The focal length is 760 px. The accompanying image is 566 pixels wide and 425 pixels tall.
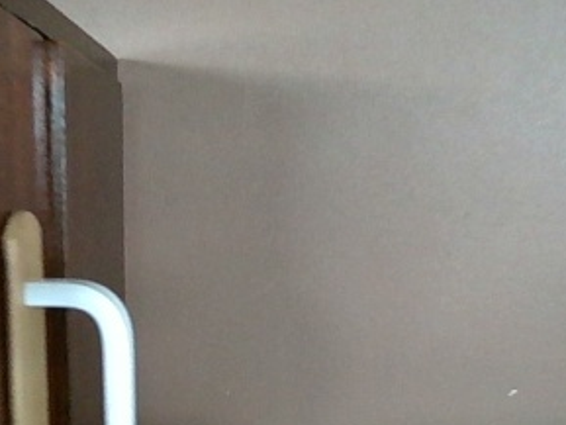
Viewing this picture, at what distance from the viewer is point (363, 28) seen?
1.238 feet

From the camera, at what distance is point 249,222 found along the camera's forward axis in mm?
380

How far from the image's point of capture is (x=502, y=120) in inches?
14.88

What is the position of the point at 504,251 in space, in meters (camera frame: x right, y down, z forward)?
(0.108, 0.020, 0.379)

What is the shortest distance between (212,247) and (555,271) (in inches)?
6.66

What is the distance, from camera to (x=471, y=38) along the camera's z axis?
377 millimetres

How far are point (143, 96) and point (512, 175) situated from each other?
7.19 inches

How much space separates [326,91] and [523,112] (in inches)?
3.73

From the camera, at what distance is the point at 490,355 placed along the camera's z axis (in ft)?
1.246

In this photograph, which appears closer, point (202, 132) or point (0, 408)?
point (0, 408)

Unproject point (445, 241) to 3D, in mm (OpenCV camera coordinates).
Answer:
(79, 15, 379)

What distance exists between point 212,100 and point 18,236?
0.176m

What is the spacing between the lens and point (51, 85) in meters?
0.263

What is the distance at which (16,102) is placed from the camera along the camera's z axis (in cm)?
23.1

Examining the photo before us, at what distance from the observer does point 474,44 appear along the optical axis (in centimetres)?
37.7

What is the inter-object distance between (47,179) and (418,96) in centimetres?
19.2

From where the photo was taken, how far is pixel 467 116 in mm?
378

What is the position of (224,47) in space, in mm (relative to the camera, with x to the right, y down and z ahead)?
(-29, -78, 378)

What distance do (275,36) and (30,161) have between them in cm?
17.0

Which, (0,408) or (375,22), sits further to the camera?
(375,22)

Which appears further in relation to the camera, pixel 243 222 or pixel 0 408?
pixel 243 222
